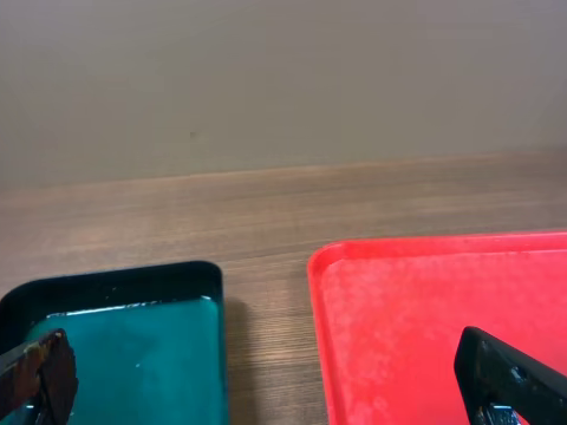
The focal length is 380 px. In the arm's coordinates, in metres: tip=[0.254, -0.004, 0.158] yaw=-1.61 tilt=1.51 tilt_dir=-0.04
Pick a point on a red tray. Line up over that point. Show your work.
Red tray: at (455, 308)
Where the gripper would land: below the picture
Gap right in the picture ≈ 0.154 m
Gap up in the picture ≈ 0.178 m
Picture right, in the arm's axes = (cos(yaw), sin(yaw)) = (cos(-1.61), sin(-1.61)) = (-0.039, -0.999)
Picture up, in the arm's axes = (-sin(yaw), cos(yaw)) = (0.999, -0.039)
Move = gap right · picture right + gap up · picture up = 0.154 · (-0.039, -0.999) + 0.178 · (0.999, -0.039) = (0.172, -0.161) m
Goal = tip + move = (0.254, -0.004) + (0.172, -0.161) = (0.426, -0.165) m
Distance to move = √(0.172² + (-0.161)²) = 0.236 m
Already lined up (within 0.02 m)? 0.236 ≥ 0.02, so no
